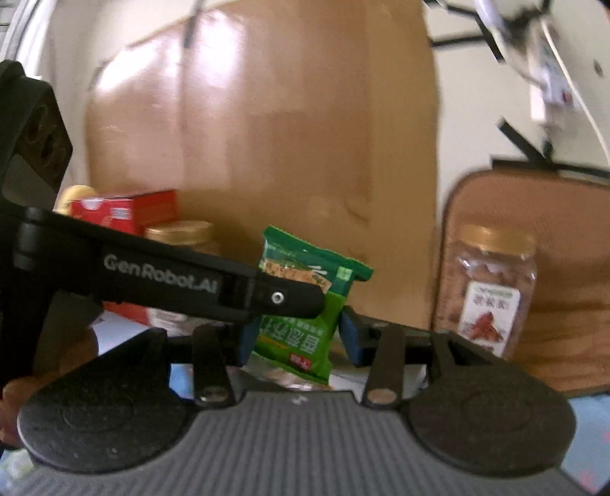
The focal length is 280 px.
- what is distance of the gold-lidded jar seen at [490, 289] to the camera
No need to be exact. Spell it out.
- two hundred twenty-six millimetres
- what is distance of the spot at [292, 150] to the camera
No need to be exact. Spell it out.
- three hundred seventy-seven millimetres
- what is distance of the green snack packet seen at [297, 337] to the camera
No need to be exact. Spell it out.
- one hundred thirty-eight millimetres
